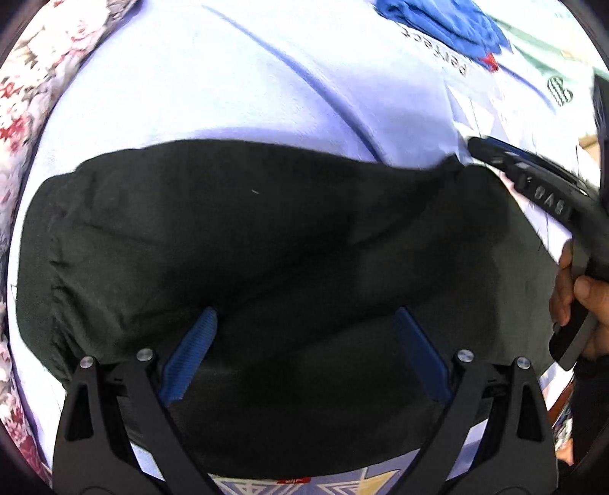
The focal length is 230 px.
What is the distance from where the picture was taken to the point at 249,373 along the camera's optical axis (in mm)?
112

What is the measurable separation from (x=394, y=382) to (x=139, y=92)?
233mm

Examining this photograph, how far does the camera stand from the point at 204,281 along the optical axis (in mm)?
112

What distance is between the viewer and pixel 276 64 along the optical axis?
111 millimetres

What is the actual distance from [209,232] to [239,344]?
0.201 feet

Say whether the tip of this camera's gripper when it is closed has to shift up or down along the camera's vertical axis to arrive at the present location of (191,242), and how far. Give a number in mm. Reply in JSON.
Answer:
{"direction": "up", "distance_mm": 35}

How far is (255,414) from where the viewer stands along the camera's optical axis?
0.11 m

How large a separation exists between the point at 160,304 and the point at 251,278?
2.11 inches

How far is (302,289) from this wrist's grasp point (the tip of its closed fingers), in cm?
1.6

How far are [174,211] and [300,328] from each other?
0.291 ft

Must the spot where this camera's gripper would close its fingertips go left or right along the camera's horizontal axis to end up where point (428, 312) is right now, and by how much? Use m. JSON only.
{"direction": "right", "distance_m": 0.079}

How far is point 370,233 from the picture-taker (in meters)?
0.14

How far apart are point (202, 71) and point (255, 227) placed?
9.9 cm

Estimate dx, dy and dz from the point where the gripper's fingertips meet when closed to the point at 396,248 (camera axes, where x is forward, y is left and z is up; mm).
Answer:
(6, -57, 32)

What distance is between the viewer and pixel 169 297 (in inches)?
4.24

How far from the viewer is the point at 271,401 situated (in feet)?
0.36

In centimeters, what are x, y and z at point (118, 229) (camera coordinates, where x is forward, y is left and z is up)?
(9.5, 9.8, 0.8)

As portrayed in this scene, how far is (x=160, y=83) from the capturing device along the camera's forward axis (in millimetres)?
92

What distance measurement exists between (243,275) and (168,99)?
10.8 cm

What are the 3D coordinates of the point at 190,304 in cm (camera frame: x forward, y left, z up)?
(11.1, 6.1, -3.2)

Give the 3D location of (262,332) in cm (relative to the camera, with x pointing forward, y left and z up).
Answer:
(11.6, 2.2, -4.7)

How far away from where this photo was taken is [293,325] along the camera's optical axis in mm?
118
